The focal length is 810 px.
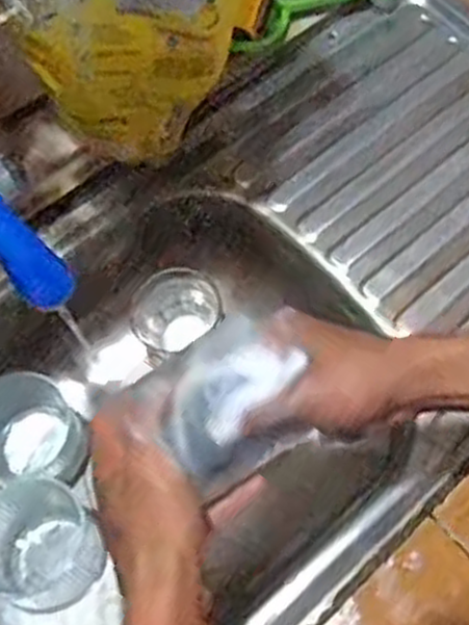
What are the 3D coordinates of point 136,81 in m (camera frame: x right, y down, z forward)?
(-0.077, -0.182, 0.641)

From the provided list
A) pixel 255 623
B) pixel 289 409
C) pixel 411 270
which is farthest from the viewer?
pixel 411 270

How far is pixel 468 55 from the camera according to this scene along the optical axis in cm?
77.9

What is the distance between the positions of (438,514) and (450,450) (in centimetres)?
5.2

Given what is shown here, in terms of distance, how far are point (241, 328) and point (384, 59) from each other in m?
0.433

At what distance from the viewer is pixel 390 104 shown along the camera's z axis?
771 millimetres

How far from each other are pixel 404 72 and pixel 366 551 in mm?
454

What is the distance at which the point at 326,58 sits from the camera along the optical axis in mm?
782

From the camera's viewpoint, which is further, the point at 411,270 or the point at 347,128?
the point at 347,128

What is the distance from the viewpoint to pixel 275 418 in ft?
1.459

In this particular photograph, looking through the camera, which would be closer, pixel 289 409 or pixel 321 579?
pixel 289 409

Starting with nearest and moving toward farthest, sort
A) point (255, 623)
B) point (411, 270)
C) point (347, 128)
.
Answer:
point (255, 623) → point (411, 270) → point (347, 128)

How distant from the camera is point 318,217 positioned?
72.0 centimetres

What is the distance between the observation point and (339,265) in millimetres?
702

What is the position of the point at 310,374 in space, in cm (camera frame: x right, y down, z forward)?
(4.1, 3.2, 44.0)

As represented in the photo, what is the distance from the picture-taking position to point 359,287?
2.265ft

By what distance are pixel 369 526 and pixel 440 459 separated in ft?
0.236

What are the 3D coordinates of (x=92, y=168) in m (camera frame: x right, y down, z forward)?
(-0.125, -0.128, 0.733)

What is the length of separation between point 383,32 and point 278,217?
0.240 metres

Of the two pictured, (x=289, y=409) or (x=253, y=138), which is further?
(x=253, y=138)

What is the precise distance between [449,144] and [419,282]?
155 mm

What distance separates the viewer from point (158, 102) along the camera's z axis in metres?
0.663

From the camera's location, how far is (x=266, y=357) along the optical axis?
0.469 m
